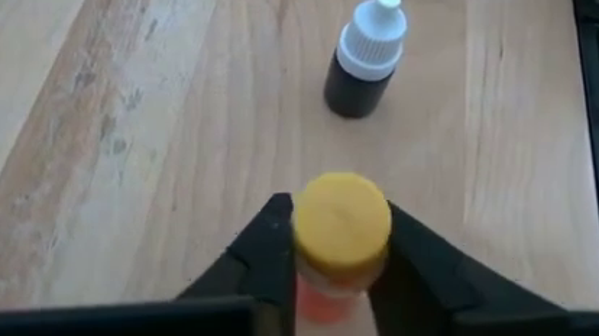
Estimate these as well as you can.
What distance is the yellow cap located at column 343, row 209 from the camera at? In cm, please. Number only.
8.4

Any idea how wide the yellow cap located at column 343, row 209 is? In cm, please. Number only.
1.7

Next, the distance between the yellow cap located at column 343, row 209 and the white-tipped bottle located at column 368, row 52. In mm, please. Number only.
56

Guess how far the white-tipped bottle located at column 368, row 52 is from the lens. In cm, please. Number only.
12.6

